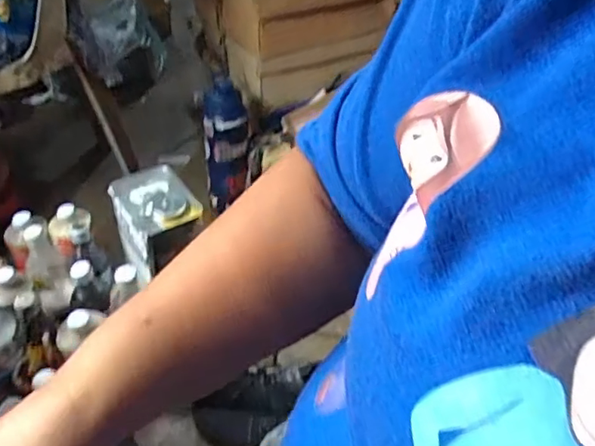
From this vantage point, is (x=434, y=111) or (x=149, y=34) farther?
(x=149, y=34)

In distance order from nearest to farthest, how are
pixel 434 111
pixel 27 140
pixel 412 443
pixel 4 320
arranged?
pixel 412 443 < pixel 434 111 < pixel 4 320 < pixel 27 140

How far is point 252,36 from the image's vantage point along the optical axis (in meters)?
1.135

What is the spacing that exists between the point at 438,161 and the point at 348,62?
104.0 centimetres

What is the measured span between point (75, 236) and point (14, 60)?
308 millimetres

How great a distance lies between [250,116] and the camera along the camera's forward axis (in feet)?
3.506

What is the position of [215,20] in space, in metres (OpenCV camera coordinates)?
(-0.179, -0.440, 1.174)

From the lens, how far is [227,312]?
0.942 feet

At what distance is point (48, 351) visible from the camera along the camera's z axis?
0.722 meters

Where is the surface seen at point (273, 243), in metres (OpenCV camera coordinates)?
(-0.014, 0.011, 0.298)

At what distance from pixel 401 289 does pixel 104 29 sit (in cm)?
152.5

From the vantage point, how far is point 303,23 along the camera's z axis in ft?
3.507

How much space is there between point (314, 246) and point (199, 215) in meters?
0.565

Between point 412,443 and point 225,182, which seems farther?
point 225,182

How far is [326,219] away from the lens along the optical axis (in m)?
0.307

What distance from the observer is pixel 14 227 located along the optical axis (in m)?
0.927

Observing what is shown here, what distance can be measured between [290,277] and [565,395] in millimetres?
179

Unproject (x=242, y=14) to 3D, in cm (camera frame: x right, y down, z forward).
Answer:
(-11.0, -41.0, 106.7)

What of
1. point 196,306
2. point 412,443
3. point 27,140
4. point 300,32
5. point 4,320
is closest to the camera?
point 412,443

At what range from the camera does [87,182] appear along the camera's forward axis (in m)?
1.315

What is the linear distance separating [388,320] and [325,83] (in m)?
1.040

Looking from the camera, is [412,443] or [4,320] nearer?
[412,443]

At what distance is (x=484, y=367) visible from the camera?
14.5cm
